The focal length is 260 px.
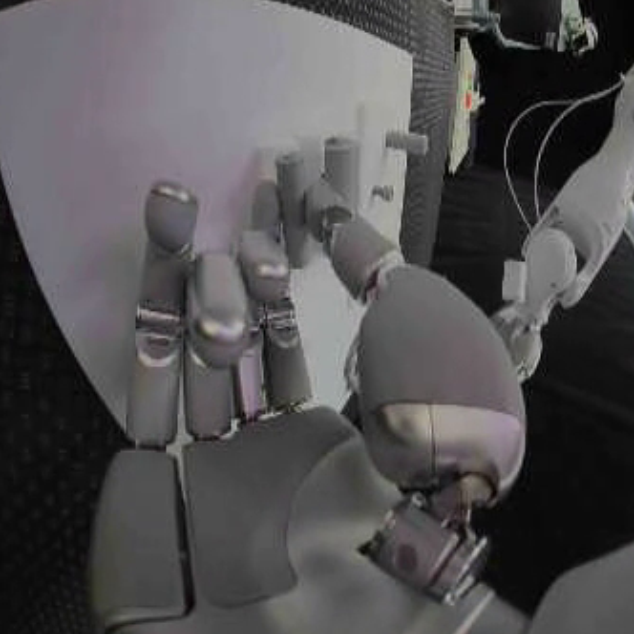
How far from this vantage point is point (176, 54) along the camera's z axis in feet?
0.230

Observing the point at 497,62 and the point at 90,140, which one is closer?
the point at 90,140

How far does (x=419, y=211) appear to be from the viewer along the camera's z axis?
1.495ft

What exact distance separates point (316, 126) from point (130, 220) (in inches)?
4.92

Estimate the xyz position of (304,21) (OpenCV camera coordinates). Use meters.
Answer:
(-0.007, -0.142, 0.111)

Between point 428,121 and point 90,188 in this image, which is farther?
point 428,121

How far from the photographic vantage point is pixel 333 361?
291mm

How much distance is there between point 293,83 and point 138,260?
0.116 metres

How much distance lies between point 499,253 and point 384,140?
140.6cm

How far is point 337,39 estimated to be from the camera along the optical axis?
136 mm

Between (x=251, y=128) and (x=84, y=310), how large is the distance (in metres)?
0.105

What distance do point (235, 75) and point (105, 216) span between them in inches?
3.12

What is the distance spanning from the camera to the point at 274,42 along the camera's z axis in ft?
0.337

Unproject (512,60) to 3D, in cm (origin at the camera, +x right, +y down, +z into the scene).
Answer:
(161.3, -155.1, 123.7)

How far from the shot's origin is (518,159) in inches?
63.67

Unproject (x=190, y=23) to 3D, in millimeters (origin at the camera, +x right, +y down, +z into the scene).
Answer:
(-54, -95, 68)

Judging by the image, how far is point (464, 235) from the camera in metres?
1.350

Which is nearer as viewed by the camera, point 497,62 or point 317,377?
point 317,377

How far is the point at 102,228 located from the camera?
0.074 metres

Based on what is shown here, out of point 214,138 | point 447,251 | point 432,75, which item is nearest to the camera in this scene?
point 214,138

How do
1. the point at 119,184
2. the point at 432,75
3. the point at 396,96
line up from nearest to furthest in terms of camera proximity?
the point at 119,184 < the point at 396,96 < the point at 432,75

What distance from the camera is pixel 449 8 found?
12.74 inches

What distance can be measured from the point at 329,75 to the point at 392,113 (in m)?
0.134
